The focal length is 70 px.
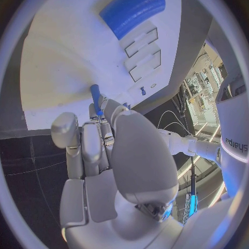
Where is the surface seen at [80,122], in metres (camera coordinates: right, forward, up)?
(-0.150, 0.218, 0.005)

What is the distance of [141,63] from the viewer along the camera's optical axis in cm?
11.0

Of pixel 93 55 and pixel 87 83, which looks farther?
pixel 87 83

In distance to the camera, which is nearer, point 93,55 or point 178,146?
point 93,55

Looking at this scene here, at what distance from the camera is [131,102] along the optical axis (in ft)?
0.937

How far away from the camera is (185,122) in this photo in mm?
593

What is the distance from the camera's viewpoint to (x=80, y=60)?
0.075m

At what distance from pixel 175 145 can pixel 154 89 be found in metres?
0.257

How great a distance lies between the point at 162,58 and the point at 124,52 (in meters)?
0.102

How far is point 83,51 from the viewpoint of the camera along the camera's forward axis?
0.068 meters

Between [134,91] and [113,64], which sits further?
[134,91]

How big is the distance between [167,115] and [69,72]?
0.785m

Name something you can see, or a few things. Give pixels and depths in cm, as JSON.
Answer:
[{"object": "small blue peg", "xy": [96, 96], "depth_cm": 11.6}]

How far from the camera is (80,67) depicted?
0.273ft

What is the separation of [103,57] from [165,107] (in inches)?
29.30

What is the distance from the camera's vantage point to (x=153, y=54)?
0.098m

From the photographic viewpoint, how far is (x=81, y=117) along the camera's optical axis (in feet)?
0.651

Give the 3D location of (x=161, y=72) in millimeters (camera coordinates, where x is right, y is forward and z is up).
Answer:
(115, 183, 128)
